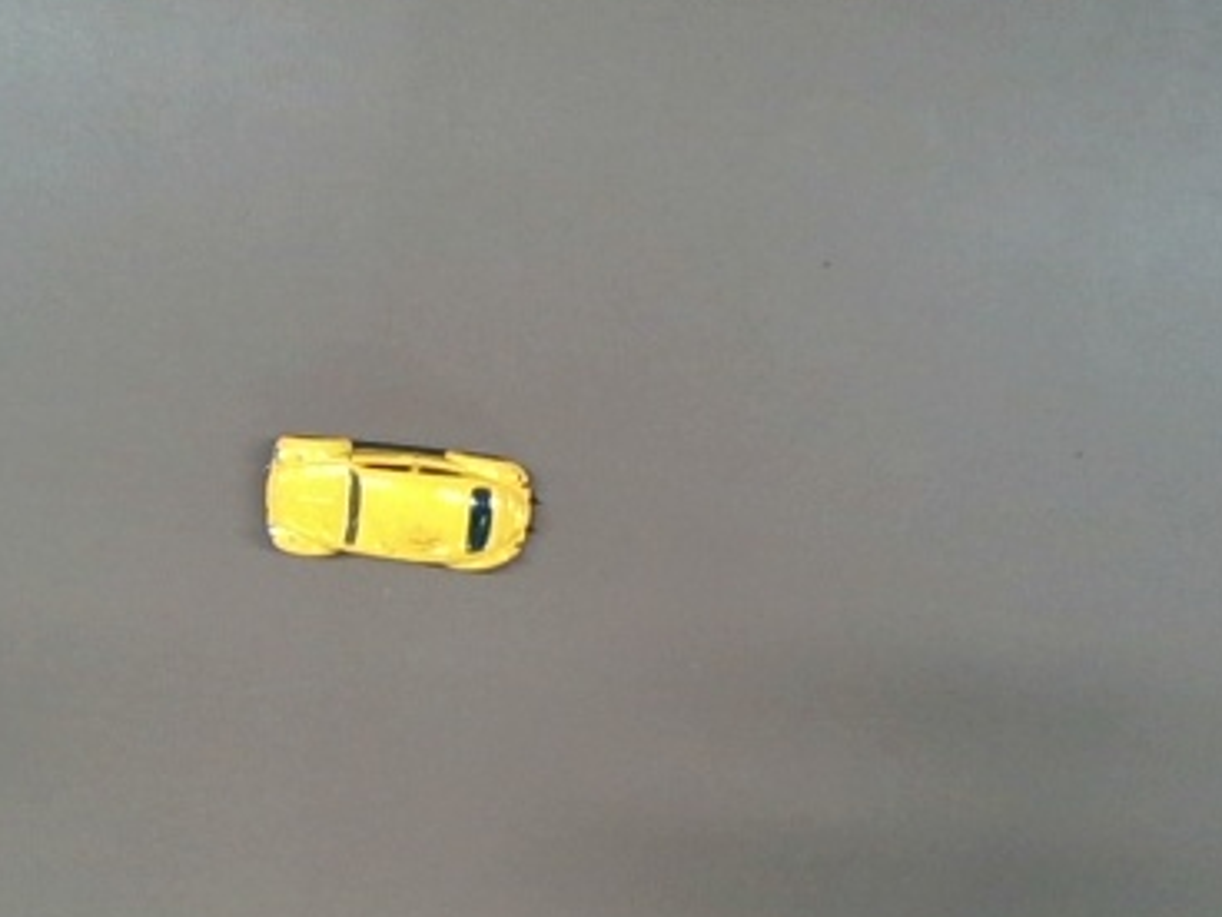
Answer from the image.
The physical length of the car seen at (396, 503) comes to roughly 10.8 centimetres.
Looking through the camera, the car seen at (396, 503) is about 49.7 centimetres away.
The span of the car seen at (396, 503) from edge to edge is 4.4 centimetres.
